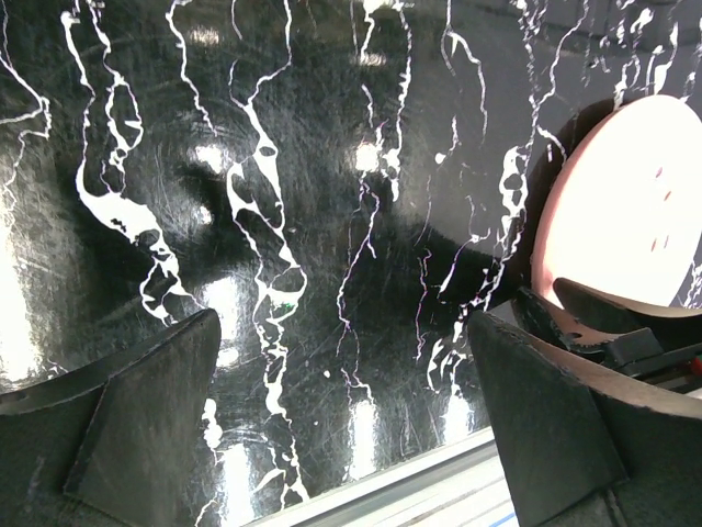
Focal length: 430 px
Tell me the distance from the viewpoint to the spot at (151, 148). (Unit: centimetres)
16.5 centimetres.
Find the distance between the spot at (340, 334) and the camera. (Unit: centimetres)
23.2 centimetres.
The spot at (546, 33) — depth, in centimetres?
24.7 centimetres.
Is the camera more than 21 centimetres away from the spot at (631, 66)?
Yes.
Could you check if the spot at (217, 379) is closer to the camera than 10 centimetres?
No.
